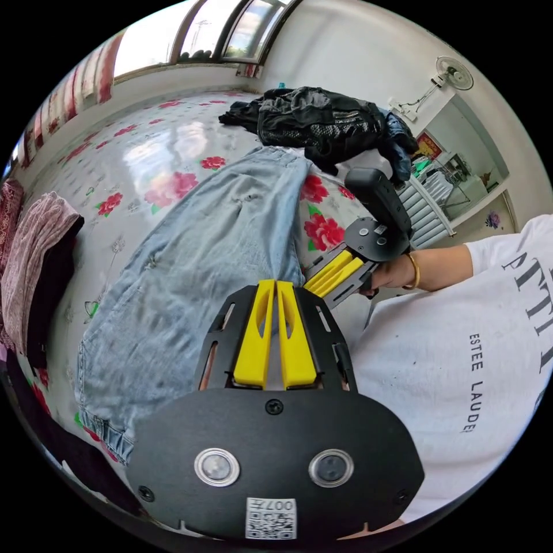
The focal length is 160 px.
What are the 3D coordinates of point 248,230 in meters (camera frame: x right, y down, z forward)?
(-0.062, -0.108, 0.326)

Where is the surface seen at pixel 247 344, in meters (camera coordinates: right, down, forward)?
(-0.015, 0.031, 0.075)

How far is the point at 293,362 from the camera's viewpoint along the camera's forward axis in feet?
0.223

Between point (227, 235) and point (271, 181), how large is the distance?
0.791 feet

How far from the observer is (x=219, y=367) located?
6.3 centimetres

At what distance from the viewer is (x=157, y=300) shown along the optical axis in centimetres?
21.5

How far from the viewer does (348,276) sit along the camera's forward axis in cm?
16.7

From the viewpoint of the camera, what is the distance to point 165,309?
21.6 cm

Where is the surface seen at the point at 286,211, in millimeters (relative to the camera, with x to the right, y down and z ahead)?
(20, -165, 360)

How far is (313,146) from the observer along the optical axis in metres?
0.483

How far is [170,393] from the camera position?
0.181 meters

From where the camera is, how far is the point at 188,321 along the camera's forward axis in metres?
0.229

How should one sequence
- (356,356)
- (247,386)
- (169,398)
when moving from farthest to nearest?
(356,356), (169,398), (247,386)

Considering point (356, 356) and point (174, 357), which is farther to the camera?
point (356, 356)

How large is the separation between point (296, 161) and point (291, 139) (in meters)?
0.137

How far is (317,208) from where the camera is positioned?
425 millimetres

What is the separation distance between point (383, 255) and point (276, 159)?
1.729ft

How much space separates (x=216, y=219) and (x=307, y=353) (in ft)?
1.096

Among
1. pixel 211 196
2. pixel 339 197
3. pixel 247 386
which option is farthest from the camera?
pixel 339 197

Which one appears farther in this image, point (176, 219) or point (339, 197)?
point (339, 197)

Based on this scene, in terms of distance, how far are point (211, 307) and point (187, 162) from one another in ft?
1.486

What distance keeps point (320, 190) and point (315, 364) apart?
53.3 cm
